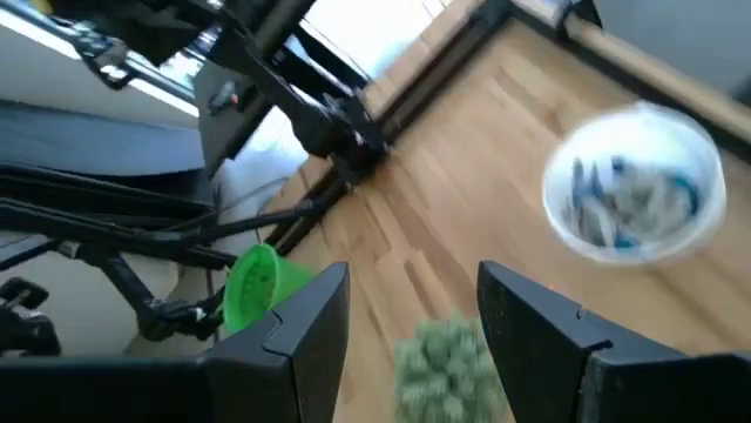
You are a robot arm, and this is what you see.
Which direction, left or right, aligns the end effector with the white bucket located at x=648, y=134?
right
